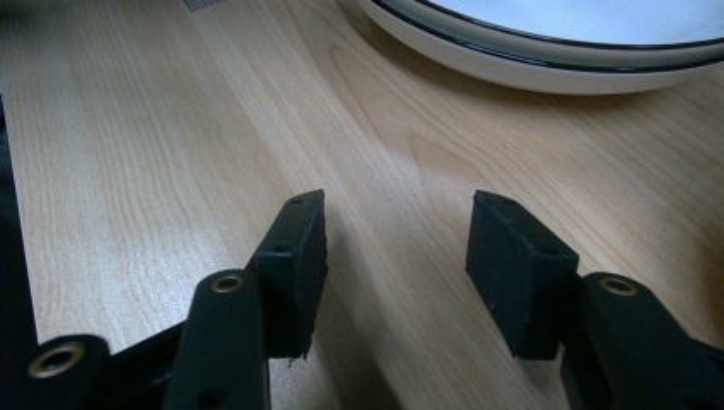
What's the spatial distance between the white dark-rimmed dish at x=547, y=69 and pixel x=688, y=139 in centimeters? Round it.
7 centimetres
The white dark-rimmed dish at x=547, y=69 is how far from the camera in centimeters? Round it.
11 centimetres
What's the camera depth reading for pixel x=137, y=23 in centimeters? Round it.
17 centimetres
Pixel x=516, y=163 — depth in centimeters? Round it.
13 centimetres
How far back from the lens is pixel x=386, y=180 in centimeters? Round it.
13 centimetres
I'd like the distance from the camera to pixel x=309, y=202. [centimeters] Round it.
9 centimetres
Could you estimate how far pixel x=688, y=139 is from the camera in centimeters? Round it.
13 centimetres
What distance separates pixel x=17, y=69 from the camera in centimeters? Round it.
15 centimetres
